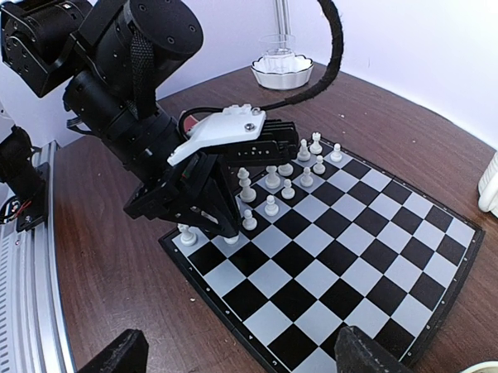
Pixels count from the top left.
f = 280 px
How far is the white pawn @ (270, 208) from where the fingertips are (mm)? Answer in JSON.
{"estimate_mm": 232}
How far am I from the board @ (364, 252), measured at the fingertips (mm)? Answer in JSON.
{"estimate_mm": 212}
